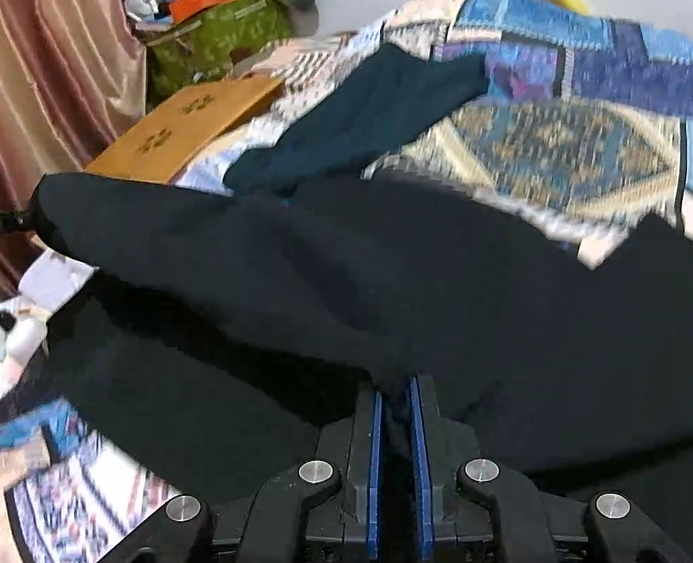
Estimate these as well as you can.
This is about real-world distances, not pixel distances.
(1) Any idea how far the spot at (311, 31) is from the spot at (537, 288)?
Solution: Approximately 179.3 centimetres
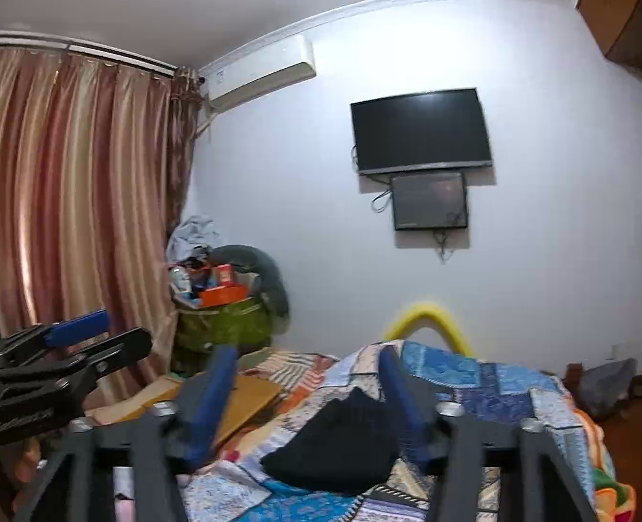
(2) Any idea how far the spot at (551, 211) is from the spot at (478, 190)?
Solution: Approximately 43.7 centimetres
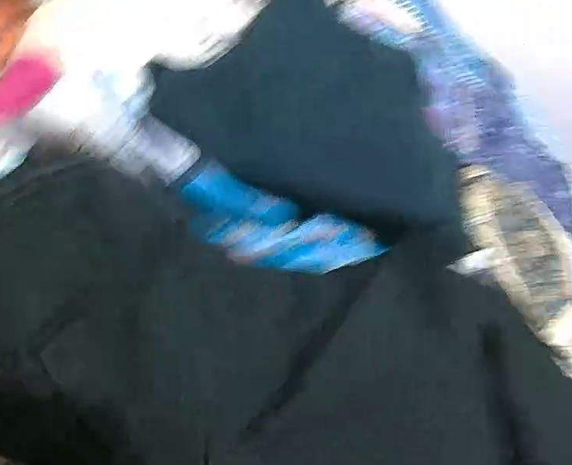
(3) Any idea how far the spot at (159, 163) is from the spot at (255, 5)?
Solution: Approximately 28.3 centimetres
